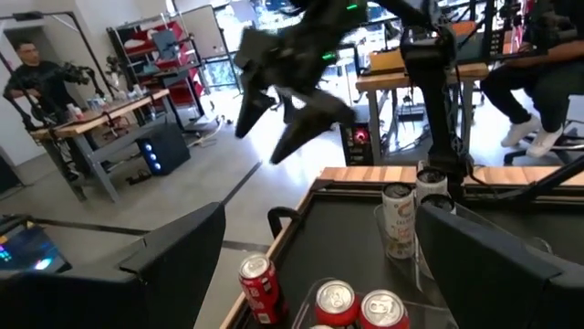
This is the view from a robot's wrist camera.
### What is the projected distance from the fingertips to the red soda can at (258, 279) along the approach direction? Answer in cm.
About 30.3 cm

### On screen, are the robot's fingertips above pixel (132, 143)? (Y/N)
N

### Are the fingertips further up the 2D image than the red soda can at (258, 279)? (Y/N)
Y

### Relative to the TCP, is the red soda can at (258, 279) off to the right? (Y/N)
N

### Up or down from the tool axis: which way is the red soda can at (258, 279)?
Down

